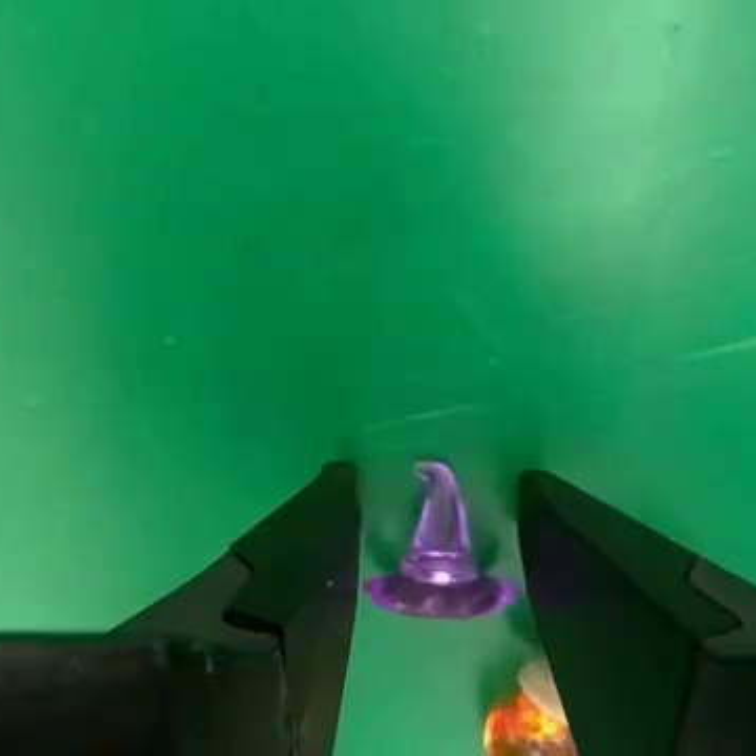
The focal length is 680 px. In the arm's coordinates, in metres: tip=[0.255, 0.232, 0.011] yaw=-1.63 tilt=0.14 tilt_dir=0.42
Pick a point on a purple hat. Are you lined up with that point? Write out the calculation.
Purple hat: at (435, 551)
Spot straight below the gripper: (440, 496)
Gap right in the image ~ -0.002 m
Gap up in the image ~ -0.006 m
Image right, in the arm's axes = (cos(yaw), sin(yaw)) = (cos(-1.63), sin(-1.63)) = (-0.059, -0.998)
Image up, in the arm's axes = (-sin(yaw), cos(yaw)) = (0.998, -0.059)
Move = gap right * image right + gap up * image up = -0.002 * (-0.059, -0.998) + (-0.006) * (0.998, -0.059) = (-0.006, 0.002) m
New position = tip + move = (0.255, 0.232) + (-0.006, 0.002) = (0.249, 0.234) m
Distance to move = sqrt((-0.006)**2 + 0.002**2) = 0.006 m
Lined up (within 0.02 m)? 0.006 < 0.02, so yes
